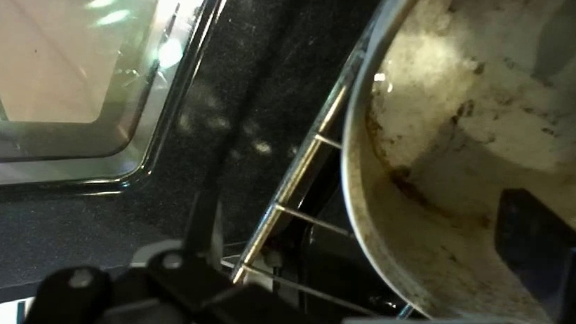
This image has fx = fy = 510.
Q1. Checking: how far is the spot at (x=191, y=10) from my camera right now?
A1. approx. 0.313 m

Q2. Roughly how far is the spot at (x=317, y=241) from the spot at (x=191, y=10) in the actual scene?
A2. approx. 0.327 m

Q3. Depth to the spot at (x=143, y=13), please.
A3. approx. 0.327 m

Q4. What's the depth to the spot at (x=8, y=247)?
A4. approx. 0.328 m

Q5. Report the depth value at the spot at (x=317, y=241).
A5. approx. 0.569 m

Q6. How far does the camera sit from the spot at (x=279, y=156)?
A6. approx. 0.444 m

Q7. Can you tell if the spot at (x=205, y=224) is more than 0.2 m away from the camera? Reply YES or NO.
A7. NO

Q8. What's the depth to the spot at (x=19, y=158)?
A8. approx. 0.330 m

